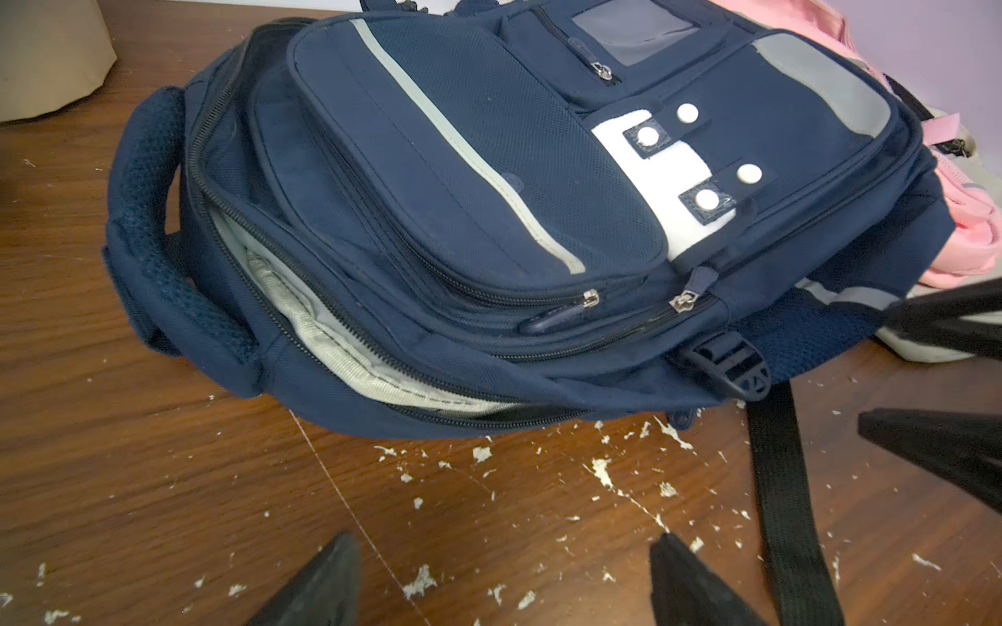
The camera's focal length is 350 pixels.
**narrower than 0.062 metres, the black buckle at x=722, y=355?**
yes

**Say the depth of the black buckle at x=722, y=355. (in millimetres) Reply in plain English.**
Along the camera's viewing axis, the black buckle at x=722, y=355 is 173 millimetres out.

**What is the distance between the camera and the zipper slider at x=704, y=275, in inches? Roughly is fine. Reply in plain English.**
In this image, the depth of the zipper slider at x=704, y=275 is roughly 6 inches.

